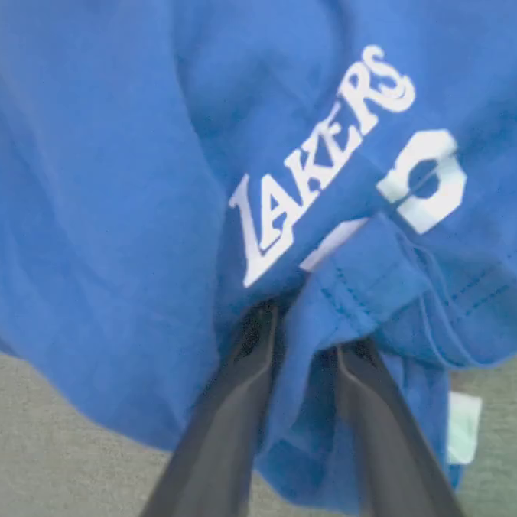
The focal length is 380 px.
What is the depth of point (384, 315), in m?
0.09
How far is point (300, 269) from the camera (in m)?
0.10
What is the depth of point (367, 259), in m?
0.09
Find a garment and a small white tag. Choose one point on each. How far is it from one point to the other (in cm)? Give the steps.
Garment: pixel (484, 142), depth ≈ 9.1 cm
Small white tag: pixel (463, 404), depth ≈ 9.4 cm
Gap across the image ≈ 6.4 cm
Depth gap = 9.4 - 9.1 = 0.3 cm
Straight-line distance = √(gap across the image² + depth gap²) = √(6.4² + 0.3²) = 6.4 cm
